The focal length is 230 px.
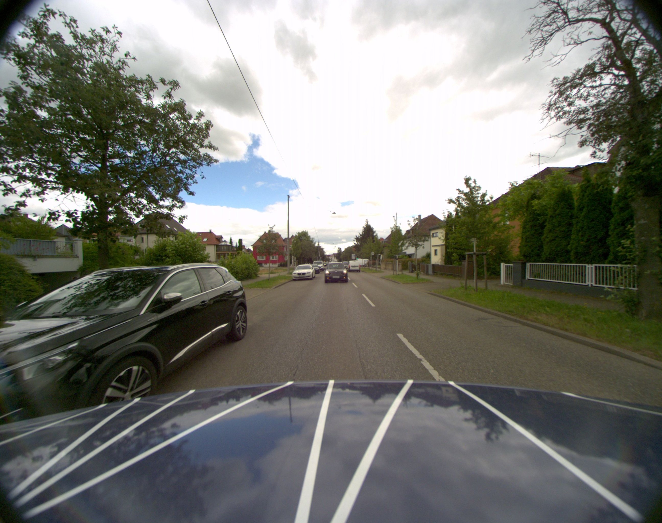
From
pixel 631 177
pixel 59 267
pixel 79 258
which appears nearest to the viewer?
pixel 631 177

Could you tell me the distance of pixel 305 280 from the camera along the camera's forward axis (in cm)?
2188

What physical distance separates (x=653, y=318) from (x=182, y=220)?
10437mm

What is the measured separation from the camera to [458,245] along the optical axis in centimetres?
1776

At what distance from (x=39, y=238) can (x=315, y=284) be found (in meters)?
16.5

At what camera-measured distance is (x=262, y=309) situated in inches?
345

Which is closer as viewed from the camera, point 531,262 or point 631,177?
point 631,177

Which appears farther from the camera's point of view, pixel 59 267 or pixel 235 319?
pixel 59 267

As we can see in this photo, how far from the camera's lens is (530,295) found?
386 inches

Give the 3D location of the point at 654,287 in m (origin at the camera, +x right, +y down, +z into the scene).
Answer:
(6.24, 0.46, 4.50)

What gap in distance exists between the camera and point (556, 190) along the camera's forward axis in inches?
449

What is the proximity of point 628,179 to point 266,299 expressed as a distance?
1183cm

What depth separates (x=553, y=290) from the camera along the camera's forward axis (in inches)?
378

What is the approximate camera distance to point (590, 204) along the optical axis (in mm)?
8263

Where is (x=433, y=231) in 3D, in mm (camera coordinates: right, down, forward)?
(17368, -5556, 39953)

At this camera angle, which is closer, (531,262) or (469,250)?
(531,262)

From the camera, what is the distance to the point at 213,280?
443cm

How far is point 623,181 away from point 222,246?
284 feet

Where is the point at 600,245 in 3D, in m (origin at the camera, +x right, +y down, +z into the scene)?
(9.36, -0.64, 8.11)

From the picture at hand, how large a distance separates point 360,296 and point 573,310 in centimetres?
704

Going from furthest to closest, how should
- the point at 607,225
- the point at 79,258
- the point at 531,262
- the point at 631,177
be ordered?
the point at 79,258 → the point at 531,262 → the point at 607,225 → the point at 631,177

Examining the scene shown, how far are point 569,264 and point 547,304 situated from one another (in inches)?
133

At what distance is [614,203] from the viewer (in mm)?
7533
